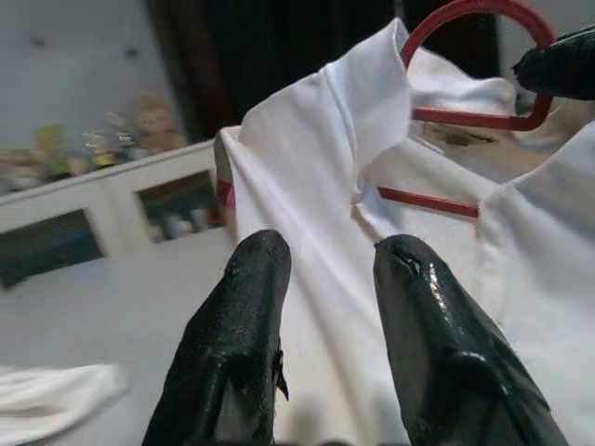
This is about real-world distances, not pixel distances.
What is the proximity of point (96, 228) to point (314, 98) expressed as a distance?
959 mm

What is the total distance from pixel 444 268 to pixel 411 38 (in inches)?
7.07

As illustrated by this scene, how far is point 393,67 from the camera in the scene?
22.1 centimetres

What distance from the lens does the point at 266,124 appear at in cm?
27.9

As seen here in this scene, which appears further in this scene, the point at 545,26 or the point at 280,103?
the point at 280,103

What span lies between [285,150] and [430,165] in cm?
10.0

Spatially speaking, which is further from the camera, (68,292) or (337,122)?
(68,292)

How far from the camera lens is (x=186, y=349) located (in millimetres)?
62

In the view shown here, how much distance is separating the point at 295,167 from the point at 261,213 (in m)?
0.040

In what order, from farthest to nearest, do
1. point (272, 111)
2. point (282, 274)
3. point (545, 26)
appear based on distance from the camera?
point (272, 111), point (545, 26), point (282, 274)

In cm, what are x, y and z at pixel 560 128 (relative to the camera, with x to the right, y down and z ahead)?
(13.6, -4.9, 19.5)

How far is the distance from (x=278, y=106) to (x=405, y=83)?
0.092 metres

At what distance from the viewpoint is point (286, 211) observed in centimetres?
25.7

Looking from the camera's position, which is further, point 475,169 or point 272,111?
point 272,111

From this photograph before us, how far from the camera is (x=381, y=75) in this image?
0.224m

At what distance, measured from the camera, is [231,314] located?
6.5 cm

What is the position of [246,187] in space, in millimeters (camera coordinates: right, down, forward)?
(-40, -26, 282)

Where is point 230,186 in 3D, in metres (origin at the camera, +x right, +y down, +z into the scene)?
(-0.054, -0.028, 0.292)

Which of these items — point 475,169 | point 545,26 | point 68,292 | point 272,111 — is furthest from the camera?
point 68,292

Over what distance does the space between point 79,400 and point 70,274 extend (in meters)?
0.557

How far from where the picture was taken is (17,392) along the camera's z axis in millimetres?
320

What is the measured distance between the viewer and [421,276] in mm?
73

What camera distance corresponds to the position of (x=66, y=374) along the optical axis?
1.100ft
